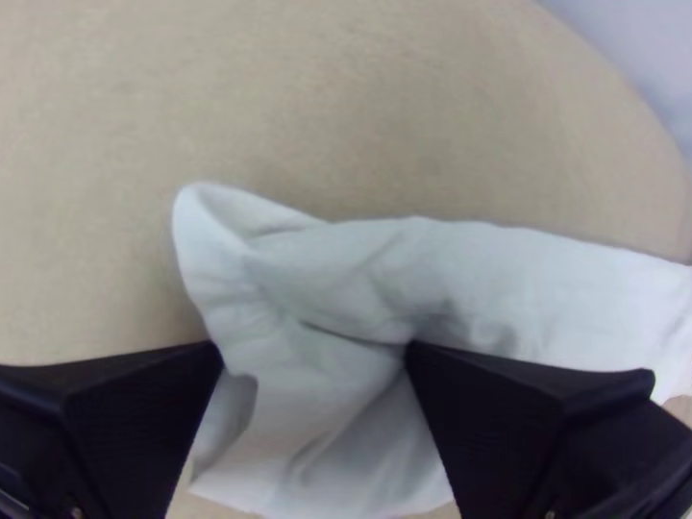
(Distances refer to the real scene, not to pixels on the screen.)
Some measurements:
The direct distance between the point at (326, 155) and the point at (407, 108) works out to 1.6 in.
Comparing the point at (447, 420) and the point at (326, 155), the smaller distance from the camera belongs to the point at (447, 420).
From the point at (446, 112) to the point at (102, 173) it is 5.3 in.
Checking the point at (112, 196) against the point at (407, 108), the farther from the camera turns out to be the point at (407, 108).
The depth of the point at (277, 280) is 3.8 in.
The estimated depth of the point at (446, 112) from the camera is 5.0 in.
